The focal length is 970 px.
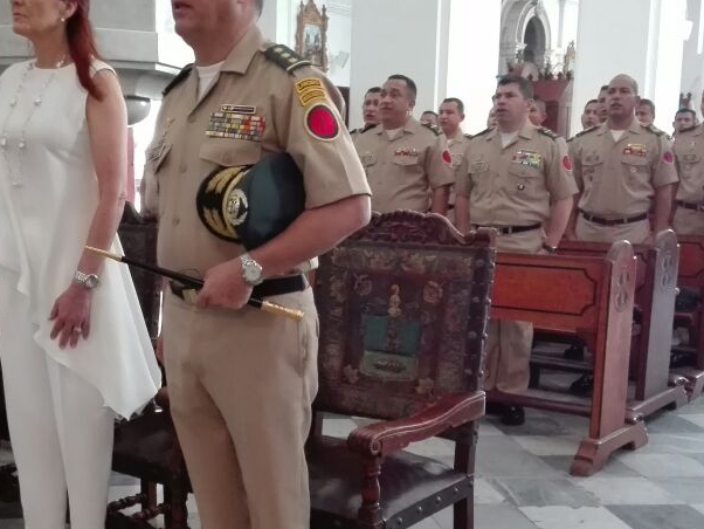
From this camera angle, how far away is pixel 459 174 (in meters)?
5.46

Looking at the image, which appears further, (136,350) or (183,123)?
(136,350)

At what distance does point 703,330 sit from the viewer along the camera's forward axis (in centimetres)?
556

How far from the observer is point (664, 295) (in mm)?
4760

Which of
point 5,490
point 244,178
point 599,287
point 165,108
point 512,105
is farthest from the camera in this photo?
point 512,105

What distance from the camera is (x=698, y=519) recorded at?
3.53 meters

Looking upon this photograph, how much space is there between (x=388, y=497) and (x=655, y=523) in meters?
1.62

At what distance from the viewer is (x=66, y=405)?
2331 mm

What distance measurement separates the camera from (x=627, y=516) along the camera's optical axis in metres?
3.52

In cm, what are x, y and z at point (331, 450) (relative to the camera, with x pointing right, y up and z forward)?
(-5, -48, 252)

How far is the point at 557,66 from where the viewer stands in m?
18.8

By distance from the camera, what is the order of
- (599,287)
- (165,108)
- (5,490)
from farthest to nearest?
1. (599,287)
2. (5,490)
3. (165,108)

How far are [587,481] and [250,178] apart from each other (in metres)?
2.66

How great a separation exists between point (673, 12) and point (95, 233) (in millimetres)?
8090

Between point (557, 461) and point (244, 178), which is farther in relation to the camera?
point (557, 461)

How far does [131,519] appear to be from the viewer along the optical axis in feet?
8.85

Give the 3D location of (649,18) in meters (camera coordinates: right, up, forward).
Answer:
(2.58, 2.14, 8.97)

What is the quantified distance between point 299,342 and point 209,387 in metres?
0.20

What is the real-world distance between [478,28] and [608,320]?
318 centimetres

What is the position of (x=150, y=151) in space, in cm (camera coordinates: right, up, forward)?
(-43, 24, 205)

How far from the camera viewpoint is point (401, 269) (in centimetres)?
253

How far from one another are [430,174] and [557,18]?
14.5 m

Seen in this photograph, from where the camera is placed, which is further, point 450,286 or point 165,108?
point 450,286
